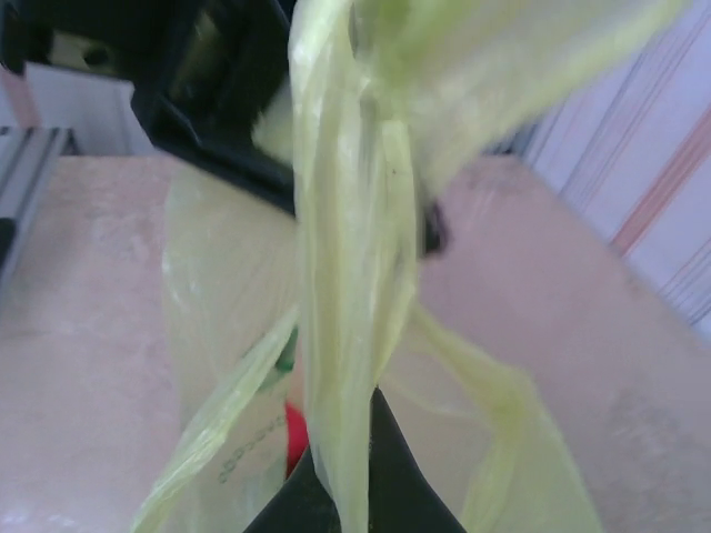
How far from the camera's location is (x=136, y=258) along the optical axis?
17.90 inches

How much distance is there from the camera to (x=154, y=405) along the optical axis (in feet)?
1.12

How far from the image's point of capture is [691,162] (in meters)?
0.53

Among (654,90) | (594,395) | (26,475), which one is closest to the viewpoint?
(26,475)

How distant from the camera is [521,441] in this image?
1.232ft

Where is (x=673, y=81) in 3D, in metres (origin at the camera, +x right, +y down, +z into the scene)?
(0.406, -0.230, 0.549)

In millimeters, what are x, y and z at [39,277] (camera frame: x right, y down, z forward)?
(-302, 13, 417)

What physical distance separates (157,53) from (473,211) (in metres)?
0.56

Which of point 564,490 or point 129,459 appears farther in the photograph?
point 564,490

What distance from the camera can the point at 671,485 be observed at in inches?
14.09

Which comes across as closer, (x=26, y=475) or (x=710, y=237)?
(x=26, y=475)

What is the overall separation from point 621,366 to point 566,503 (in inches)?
6.89

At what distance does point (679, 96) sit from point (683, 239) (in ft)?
0.59

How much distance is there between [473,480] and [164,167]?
52.1 cm

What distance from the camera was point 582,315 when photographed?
496 mm

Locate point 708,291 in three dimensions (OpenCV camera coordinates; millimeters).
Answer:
(429, 33, 523)

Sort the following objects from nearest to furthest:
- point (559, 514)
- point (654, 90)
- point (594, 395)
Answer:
point (559, 514), point (594, 395), point (654, 90)

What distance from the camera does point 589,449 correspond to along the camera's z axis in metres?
0.37

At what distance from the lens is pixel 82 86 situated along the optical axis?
58.8 cm

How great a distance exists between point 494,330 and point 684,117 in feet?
1.23

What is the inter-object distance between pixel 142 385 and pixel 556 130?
0.72m

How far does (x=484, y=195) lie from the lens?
25.97 inches

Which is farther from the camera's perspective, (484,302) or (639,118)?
(639,118)
